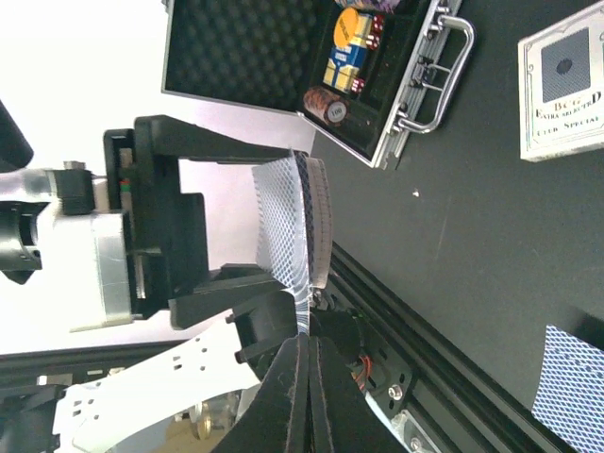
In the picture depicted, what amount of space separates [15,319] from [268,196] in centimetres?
63.1

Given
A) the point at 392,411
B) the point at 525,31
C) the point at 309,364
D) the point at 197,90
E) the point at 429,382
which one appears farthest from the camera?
the point at 197,90

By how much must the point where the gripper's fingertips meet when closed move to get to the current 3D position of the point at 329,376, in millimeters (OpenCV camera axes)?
(3, -5, -26)

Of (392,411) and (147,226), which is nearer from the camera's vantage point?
(147,226)

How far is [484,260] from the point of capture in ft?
1.017

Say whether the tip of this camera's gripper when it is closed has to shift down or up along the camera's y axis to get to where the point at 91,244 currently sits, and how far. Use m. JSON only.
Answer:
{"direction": "up", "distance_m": 0.027}

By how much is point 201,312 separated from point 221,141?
9.0 centimetres

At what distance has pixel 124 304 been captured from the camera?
13.9cm

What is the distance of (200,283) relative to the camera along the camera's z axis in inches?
8.00

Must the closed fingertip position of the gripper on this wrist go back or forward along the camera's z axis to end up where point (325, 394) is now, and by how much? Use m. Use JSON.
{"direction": "back", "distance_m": 0.031}

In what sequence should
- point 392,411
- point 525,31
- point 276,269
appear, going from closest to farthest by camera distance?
point 276,269
point 525,31
point 392,411

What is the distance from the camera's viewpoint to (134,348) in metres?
0.676

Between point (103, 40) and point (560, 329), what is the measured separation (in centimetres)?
58.9

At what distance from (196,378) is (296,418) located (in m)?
0.338

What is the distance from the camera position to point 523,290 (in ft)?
0.915

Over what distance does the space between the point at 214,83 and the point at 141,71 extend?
0.121m

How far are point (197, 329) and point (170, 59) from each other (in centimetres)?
49.2

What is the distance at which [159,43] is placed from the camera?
51.3 cm

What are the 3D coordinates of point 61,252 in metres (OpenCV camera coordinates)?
(-0.082, 0.009, 0.127)

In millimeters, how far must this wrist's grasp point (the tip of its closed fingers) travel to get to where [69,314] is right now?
92

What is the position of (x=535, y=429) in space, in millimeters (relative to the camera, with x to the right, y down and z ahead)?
(174, 148, 267)

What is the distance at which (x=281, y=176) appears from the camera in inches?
7.23

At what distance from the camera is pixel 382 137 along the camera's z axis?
1.263ft

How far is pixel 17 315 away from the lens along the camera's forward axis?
60.5 cm

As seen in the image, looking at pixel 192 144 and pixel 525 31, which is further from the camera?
pixel 525 31

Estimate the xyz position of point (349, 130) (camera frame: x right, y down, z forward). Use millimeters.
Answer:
(66, -124, 473)

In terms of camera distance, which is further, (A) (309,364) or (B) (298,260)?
(B) (298,260)
